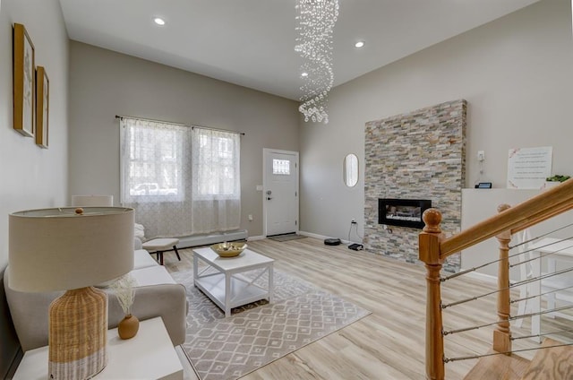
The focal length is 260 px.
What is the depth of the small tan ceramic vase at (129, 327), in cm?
128.9
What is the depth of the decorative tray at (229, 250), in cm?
286.7
